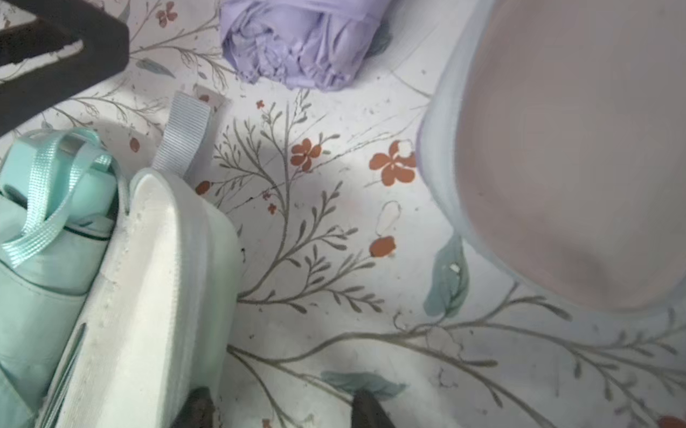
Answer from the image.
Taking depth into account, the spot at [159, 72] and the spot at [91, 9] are 3.6 inches apart.
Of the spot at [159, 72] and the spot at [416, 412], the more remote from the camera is the spot at [159, 72].
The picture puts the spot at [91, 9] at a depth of 3.5 inches.
